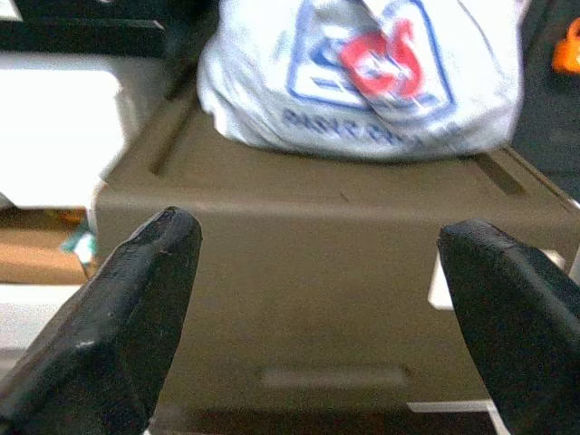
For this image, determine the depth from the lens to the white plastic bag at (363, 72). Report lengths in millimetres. Around 301mm.
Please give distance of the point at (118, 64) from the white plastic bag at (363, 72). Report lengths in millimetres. Straight line: 233mm.
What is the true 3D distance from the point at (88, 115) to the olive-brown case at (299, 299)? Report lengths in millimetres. About 277mm, straight-line.
